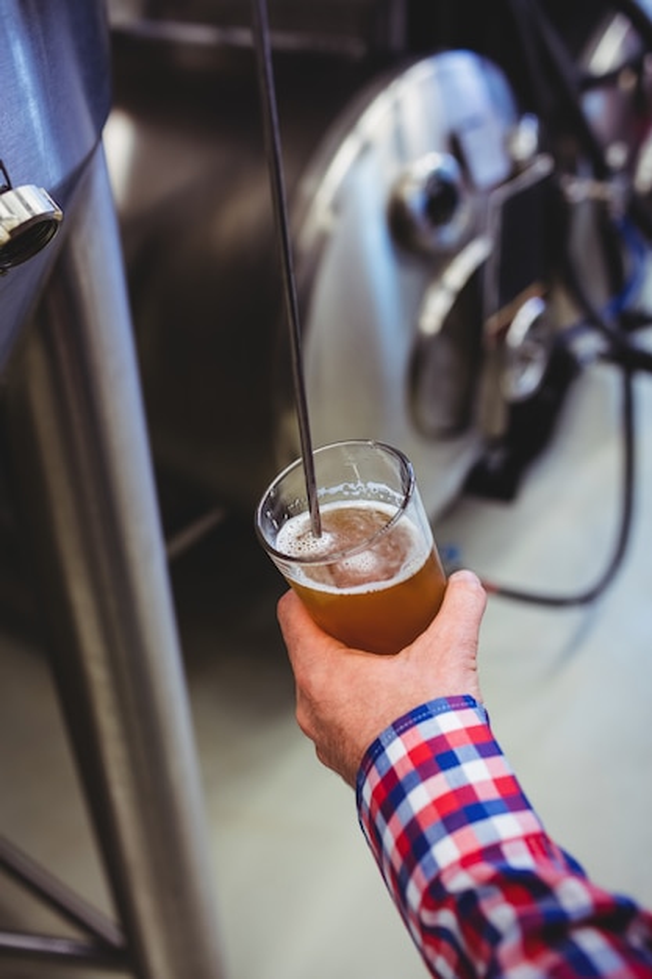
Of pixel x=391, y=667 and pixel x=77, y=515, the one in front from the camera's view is pixel x=391, y=667.
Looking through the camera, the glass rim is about seventy-four centimetres away.
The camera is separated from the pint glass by seventy-six centimetres.
